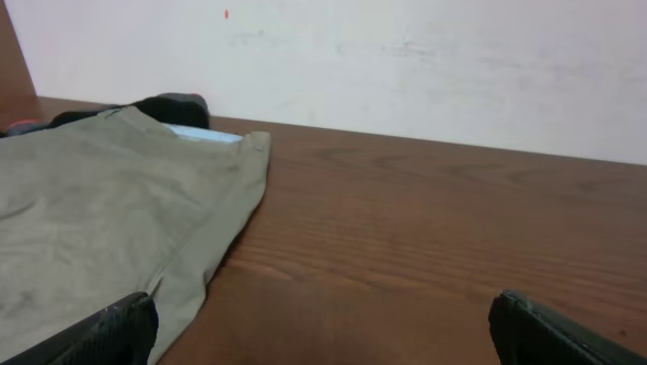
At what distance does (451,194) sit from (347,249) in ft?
0.62

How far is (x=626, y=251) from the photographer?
396 mm

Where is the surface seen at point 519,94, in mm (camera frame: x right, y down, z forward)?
(312, -140, 561)

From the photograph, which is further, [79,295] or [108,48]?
[108,48]

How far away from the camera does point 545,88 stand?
0.55m

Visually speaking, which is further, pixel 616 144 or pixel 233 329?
pixel 616 144

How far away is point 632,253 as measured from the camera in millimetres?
393

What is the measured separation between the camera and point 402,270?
34.1 cm

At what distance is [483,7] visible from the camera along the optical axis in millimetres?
503

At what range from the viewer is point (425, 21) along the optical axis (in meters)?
0.52

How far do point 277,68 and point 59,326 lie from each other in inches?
17.82

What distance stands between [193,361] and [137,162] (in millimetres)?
223

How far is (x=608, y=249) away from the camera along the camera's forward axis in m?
0.40

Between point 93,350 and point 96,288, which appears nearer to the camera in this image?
point 93,350

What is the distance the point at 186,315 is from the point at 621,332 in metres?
0.36

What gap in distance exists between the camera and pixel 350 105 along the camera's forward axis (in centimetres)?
59.5

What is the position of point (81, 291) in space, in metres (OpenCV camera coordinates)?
(-0.169, 0.076, 0.247)

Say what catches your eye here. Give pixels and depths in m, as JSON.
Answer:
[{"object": "white wall", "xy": [412, 53], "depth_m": 0.544}]
